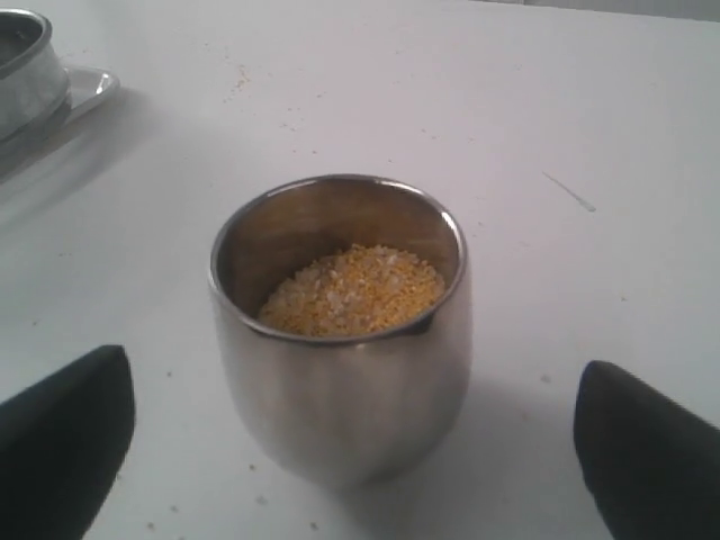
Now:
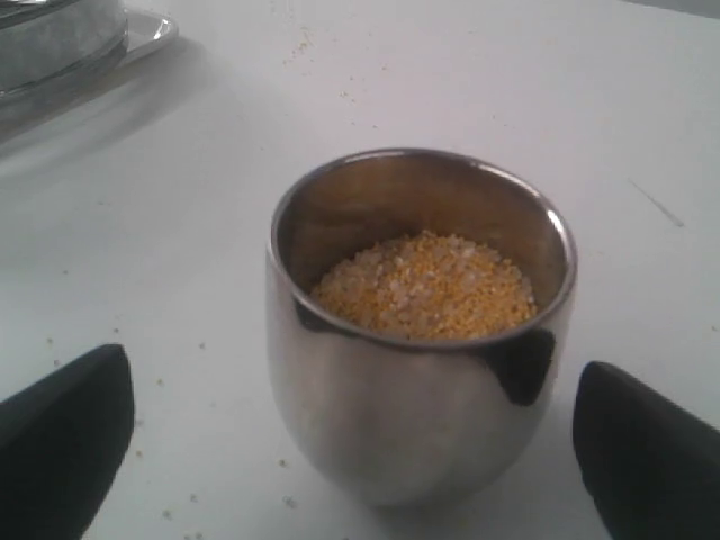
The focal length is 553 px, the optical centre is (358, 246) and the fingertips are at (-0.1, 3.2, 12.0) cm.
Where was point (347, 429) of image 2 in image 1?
[298, 423]
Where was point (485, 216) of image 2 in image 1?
[400, 225]
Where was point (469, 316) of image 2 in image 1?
[394, 314]
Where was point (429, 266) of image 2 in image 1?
[359, 275]
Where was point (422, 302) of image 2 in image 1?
[355, 306]
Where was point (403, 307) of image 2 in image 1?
[339, 313]
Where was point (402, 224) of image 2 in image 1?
[333, 241]
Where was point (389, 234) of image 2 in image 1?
[325, 252]
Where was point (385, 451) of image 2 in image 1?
[334, 437]
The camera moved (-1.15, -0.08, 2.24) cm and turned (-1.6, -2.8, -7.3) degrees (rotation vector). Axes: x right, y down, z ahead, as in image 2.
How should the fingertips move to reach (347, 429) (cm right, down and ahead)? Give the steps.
In image 1: (298, 423)
Lens distortion: small
Corrected for the turn = (298, 423) rotated by (1.6, 2.8, 7.3) degrees = (305, 398)
Shift in x = 305 − 347 = -42 px
Pixels from centre = 305 − 358 = -53 px
Depth = (focal length × move right − pixels from centre × move ahead) ÷ shift = (553 × (-1.15) − (-53) × 2.24) ÷ (-42) = (-635.95 − (-118.72)) ÷ (-42) = -517.23 ÷ (-42) = 12.3 cm
Right of the camera = (x − centre x) × depth ÷ focal length = (347 − 358) × 12.3 ÷ 553 = -0.2 cm
Down from the camera = (y − centre y) × depth ÷ focal length = (429 − 246) × 12.3 ÷ 553 = 4.1 cm
From the fingertips = (right, down, depth) − fingertips = (-0.2, 4.1, 12.3) − (-0.1, 3.2, 12.0) = (-0.1, 0.9, 0.3) cm
Between the fingers? yes
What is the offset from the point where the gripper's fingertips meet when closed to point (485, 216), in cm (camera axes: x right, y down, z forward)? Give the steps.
In image 1: (400, 225)
Lens distortion: small
Corrected for the turn = (400, 225) rotated by (1.6, 2.8, 7.3) degrees = (431, 217)
Shift in x = 431 − 485 = -54 px
Pixels from centre = 431 − 358 = 73 px
Depth = (focal length × move right − pixels from centre × move ahead) ÷ shift = (553 × (-1.15) − 73 × 2.24) ÷ (-54) = (-635.95 − 163.52) ÷ (-54) = -799.47 ÷ (-54) = 14.8 cm
Right of the camera = (x − centre x) × depth ÷ focal length = (485 − 358) × 14.8 ÷ 553 = 3.4 cm
Down from the camera = (y − centre y) × depth ÷ focal length = (216 − 246) × 14.8 ÷ 553 = -0.8 cm
From the fingertips = (right, down, depth) − fingertips = (3.4, -0.8, 14.8) − (-0.1, 3.2, 12.0) = (3.5, -4.0, 2.8) cm
Between the fingers? no
